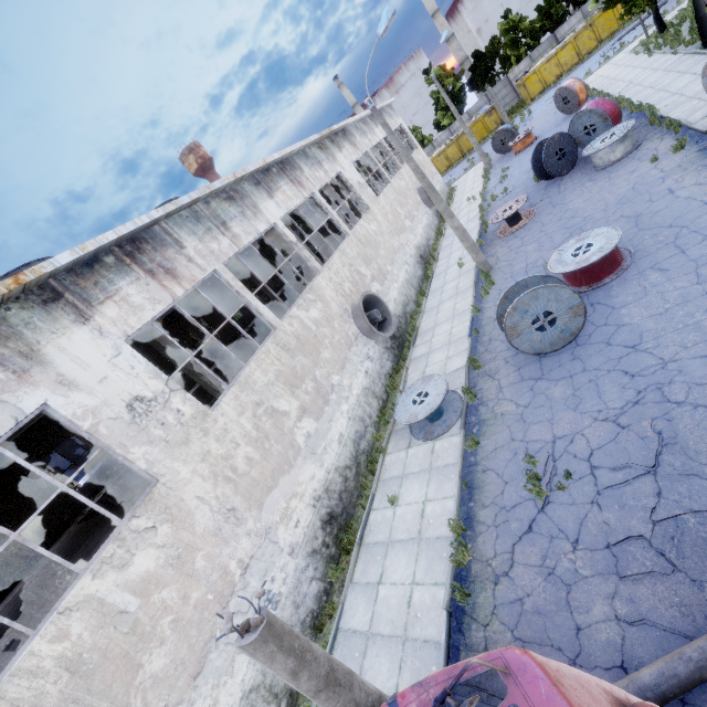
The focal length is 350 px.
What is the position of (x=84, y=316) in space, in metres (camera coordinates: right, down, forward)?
(-5.97, -0.82, 7.84)

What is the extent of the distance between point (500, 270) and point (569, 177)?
7.15 m

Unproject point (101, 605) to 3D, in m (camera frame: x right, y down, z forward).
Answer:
(-4.45, 4.45, 6.23)

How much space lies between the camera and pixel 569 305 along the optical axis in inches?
366

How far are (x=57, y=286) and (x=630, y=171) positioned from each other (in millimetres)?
19669

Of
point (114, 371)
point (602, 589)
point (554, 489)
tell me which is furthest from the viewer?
point (114, 371)

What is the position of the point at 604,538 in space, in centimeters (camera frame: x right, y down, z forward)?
(431, 317, 606)

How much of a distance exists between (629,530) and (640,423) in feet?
7.21

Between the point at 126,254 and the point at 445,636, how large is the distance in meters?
11.1

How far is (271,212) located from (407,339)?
8.18m

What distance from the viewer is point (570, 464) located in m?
7.39

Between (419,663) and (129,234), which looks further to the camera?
(129,234)

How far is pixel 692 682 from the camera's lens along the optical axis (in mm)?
4234

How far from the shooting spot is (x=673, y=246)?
975 cm

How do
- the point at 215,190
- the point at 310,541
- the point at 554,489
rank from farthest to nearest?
the point at 215,190 > the point at 310,541 > the point at 554,489

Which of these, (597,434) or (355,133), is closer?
(597,434)

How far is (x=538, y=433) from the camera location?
8461mm

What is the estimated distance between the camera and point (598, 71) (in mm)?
29641

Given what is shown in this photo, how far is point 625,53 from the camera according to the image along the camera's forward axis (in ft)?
90.5

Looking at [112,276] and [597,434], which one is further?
[112,276]

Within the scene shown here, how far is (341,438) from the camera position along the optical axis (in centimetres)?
1190

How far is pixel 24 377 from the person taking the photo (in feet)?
22.0

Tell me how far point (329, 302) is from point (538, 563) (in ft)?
35.4
